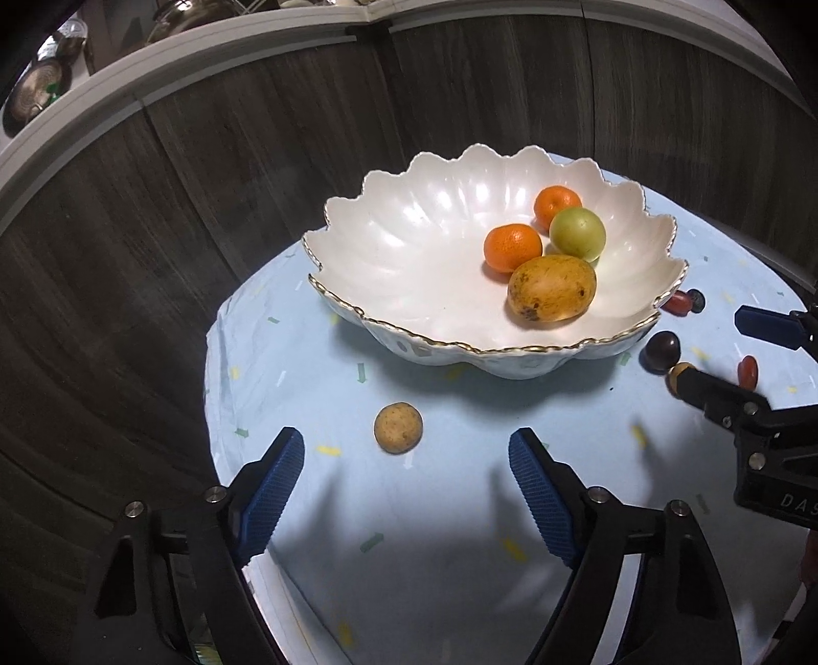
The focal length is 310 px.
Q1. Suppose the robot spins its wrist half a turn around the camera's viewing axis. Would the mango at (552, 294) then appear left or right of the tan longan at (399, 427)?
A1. left

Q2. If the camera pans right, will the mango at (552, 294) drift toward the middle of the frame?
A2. yes

